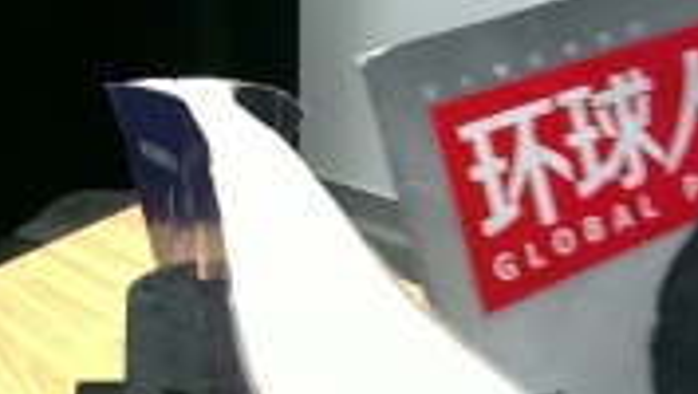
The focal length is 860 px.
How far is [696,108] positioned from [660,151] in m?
0.017

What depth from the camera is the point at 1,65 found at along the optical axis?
157.5 cm

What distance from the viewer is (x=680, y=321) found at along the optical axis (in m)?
0.239

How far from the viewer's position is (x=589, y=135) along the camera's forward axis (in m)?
0.225

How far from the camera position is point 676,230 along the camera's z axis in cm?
24.0

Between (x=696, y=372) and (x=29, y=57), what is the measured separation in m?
1.582

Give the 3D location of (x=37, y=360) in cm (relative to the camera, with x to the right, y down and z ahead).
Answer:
(-20.3, 10.7, 53.0)

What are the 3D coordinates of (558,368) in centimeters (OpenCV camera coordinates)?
(4.8, 4.1, 21.4)

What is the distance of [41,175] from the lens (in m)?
1.759

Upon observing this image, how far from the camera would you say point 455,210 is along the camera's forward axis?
7.88 inches

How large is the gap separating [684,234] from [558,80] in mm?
56

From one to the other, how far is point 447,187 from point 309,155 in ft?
6.178

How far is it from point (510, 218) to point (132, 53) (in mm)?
1653

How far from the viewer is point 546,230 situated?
215mm

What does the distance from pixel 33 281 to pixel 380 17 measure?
1.302 metres

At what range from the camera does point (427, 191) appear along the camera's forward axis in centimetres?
19.6

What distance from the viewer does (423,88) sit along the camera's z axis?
0.649 ft

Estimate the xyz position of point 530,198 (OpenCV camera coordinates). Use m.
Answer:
(0.040, 0.001, 0.213)
